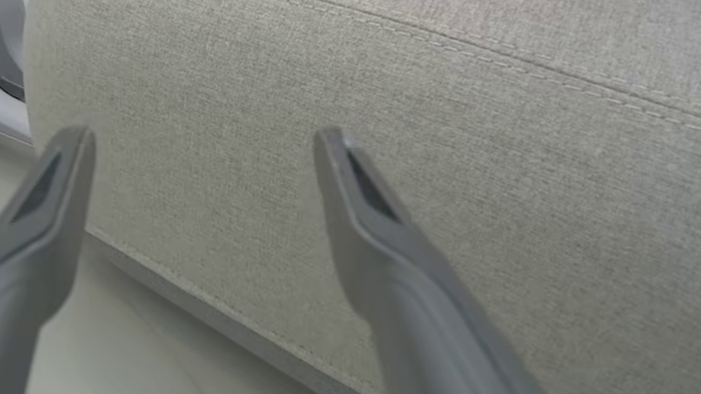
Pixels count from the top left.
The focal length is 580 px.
Let me know the depth of the point at [593, 160]. Use centimetres. Roughly is fine.
Approx. 24 centimetres
What's the depth to the point at [318, 282], in centimetres? Roughly is fine.
Approx. 32 centimetres
Give an estimate of the distance between the point at [490, 11] and the point at [318, 282]. Use centimetres. Roughly is fine.
Approx. 16 centimetres
How much distance separates the camera from the point at [490, 11], in centimetres? Roughly is fine.
Approx. 25 centimetres
Work out how far the point at [303, 85] is from the point at [525, 95]. Use centimetres. Roughly is fine.
Approx. 9 centimetres
How far away from the viewer does the point at [525, 95] sit, in centimetres? Roughly is fine.
Approx. 24 centimetres
